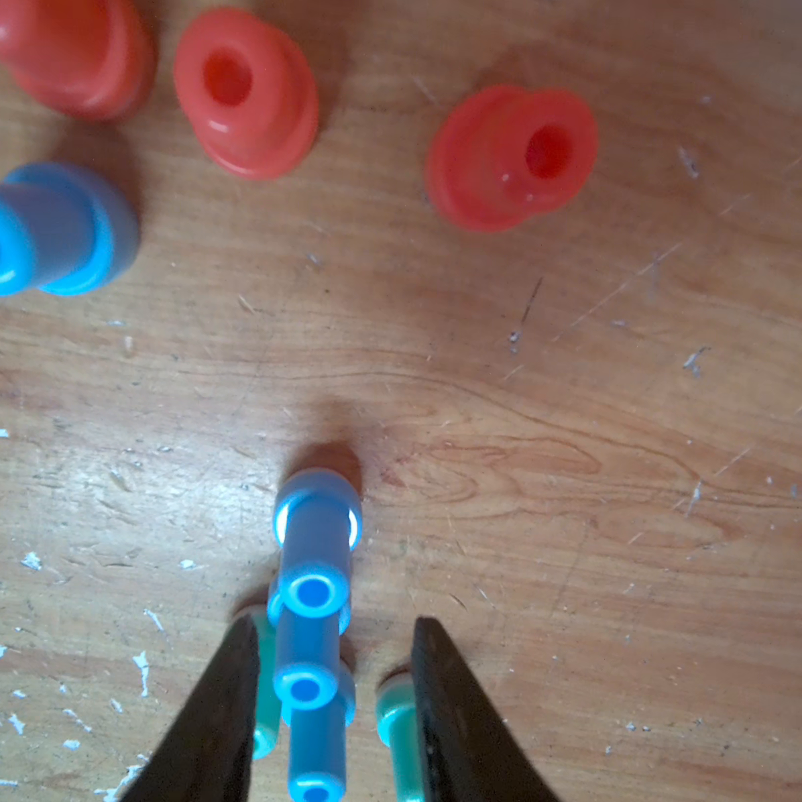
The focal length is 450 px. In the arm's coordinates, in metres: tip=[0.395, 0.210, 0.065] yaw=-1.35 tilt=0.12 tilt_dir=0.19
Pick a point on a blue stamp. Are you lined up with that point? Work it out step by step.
Blue stamp: at (314, 666)
Where the gripper would land: (341, 593)
Offset right in the image ≈ -0.007 m
Offset up in the image ≈ -0.022 m
Image right, in the arm's axes = (cos(yaw), sin(yaw)) = (cos(-1.35), sin(-1.35)) = (0.219, -0.976)
Image up, in the arm's axes = (-sin(yaw), cos(yaw)) = (0.976, 0.219)
Move = offset right × image right + offset up × image up = -0.007 × (0.219, -0.976) + (-0.022) × (0.976, 0.219) = (-0.023, 0.002) m
Goal = tip + move = (0.395, 0.210) + (-0.023, 0.002) = (0.372, 0.212) m
Length of the move = √((-0.023)² + 0.002²) = 0.023 m
Lined up (within 0.02 m)? 0.023 ≥ 0.02, so no
